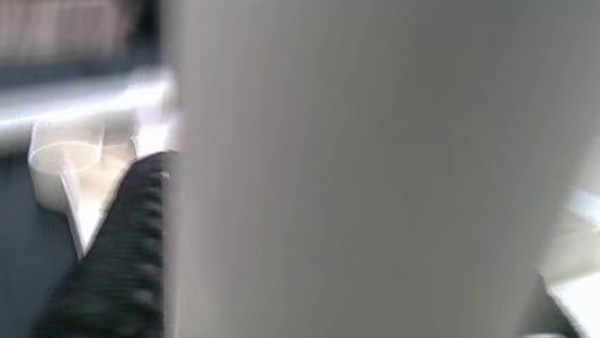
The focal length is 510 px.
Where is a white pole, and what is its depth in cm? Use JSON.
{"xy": [407, 35], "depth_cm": 4.6}
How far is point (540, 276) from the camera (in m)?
0.061
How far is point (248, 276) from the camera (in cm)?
6.1
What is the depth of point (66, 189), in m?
0.343
